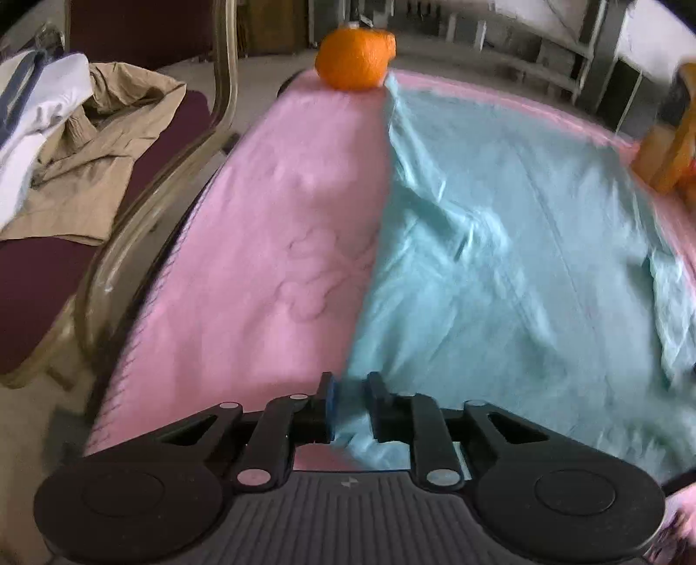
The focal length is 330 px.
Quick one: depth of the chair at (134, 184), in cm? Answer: ~20.4cm
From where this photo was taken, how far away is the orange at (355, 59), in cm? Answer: ~31.1cm
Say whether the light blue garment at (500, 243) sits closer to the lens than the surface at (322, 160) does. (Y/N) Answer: Y
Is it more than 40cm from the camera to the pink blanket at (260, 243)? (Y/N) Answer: N
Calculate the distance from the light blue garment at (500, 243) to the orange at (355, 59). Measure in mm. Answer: ~292mm
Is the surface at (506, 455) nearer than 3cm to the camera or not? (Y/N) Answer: N
